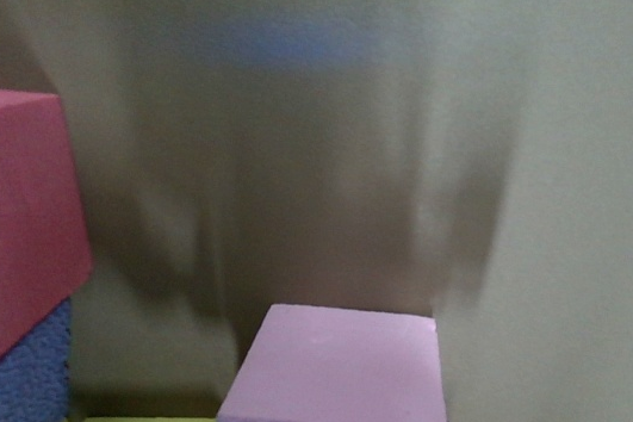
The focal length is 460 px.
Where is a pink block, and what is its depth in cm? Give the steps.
Location: (36, 237)
Edge pixels: (38, 94), (38, 322)
Apparent size = 322 - 94 = 228 px
True size ~ 6.5 cm
Distance = focal length * true size / apparent size = 460 * 6.5 / 228 = 13.1 cm
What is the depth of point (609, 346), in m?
0.18
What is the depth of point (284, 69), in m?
0.14
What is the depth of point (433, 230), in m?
0.16
